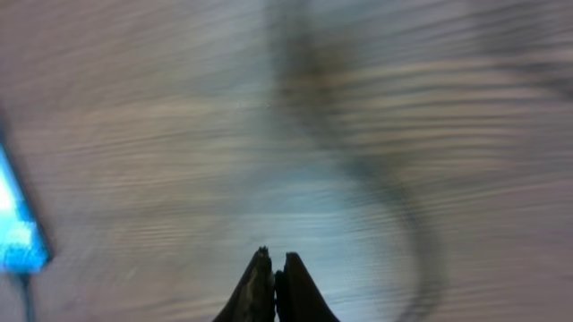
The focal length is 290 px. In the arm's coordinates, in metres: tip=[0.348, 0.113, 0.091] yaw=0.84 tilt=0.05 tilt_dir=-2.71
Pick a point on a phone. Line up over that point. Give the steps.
Phone: pixel (24, 254)
Going straight down, the gripper lands at: (292, 154)
Offset right in the picture ~ -0.208 m
Offset up in the picture ~ -0.088 m
Picture right, in the arm's axes = (cos(yaw), sin(yaw)) = (cos(0.84), sin(0.84)) = (0.667, 0.745)
Picture up, in the arm's axes = (-sin(yaw), cos(yaw)) = (-0.745, 0.667)
Move = offset right * picture right + offset up * picture up = -0.208 * (0.667, 0.745) + (-0.088) * (-0.745, 0.667) = (-0.073, -0.214) m
New position = tip + move = (0.348, 0.113) + (-0.073, -0.214) = (0.275, -0.101) m
Distance to move = sqrt((-0.073)**2 + (-0.214)**2) = 0.226 m
Lined up before moving (within 0.02 m)? 0.226 >= 0.02, so no
